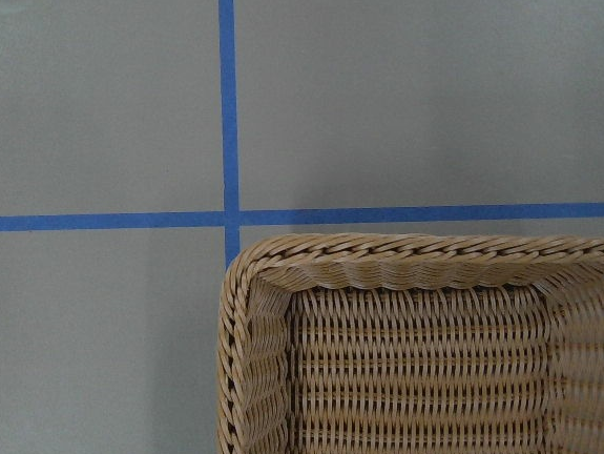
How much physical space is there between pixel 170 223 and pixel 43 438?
16.9 centimetres

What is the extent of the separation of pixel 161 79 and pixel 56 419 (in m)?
0.239

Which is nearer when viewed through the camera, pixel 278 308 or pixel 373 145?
pixel 278 308

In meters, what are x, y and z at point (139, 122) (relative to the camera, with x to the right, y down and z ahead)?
(-0.109, -0.070, 0.326)

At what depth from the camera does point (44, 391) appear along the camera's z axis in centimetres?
32.3

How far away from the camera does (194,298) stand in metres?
0.326

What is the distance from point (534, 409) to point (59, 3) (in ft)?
1.351

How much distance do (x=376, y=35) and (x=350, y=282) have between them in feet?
0.548

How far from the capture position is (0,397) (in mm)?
322

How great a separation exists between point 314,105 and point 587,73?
0.616ft

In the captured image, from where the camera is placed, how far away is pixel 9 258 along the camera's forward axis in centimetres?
32.3

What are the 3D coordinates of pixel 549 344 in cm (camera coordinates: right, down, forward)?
(16.1, 7.6, 31.8)

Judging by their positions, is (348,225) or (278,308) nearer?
(278,308)

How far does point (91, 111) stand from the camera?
32.5cm

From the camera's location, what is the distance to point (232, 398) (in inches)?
10.26

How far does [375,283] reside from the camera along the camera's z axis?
305 mm

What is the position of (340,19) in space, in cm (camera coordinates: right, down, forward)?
(2.6, -14.0, 33.1)

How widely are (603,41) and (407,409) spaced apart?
0.282m

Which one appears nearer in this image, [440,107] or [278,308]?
[278,308]

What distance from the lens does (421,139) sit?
33.2 centimetres

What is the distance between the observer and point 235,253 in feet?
1.074
